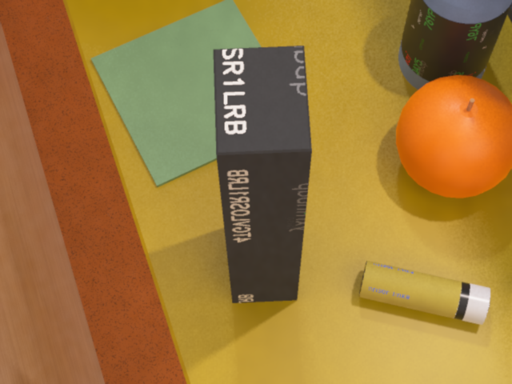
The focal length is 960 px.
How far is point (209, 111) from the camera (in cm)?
59.5
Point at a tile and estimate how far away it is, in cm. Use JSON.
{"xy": [173, 88], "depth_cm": 60.2}
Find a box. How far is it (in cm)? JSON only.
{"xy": [262, 167], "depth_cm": 38.3}
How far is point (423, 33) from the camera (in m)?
0.552
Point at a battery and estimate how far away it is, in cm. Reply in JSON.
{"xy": [425, 292], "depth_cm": 52.8}
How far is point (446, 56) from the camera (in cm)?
55.8
